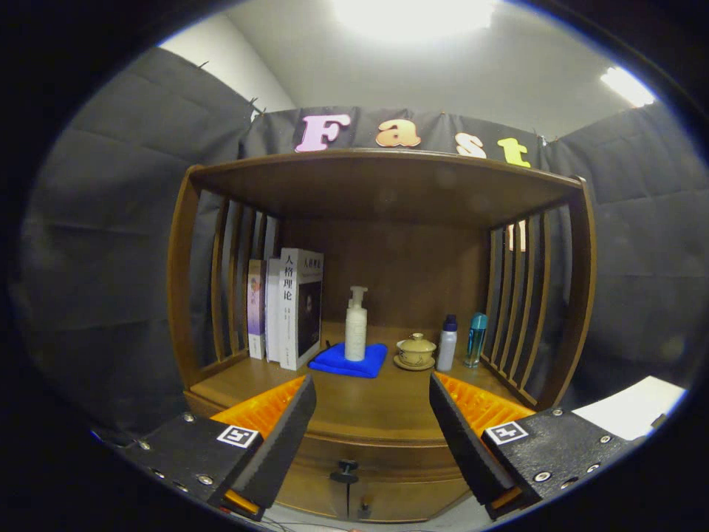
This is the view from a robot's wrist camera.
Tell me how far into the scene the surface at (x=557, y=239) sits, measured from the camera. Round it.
85 cm.
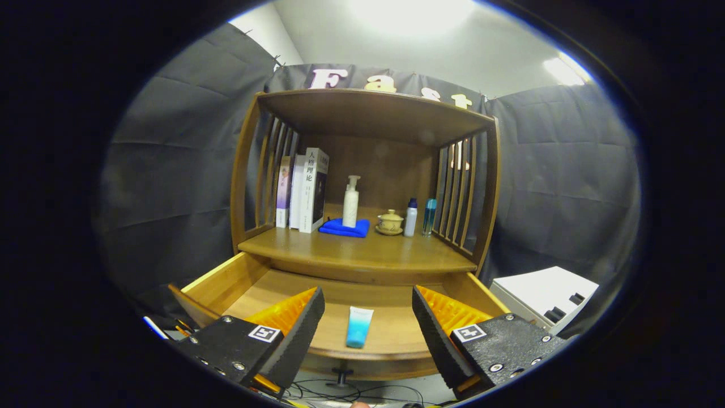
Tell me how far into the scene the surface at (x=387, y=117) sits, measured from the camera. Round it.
40 cm.
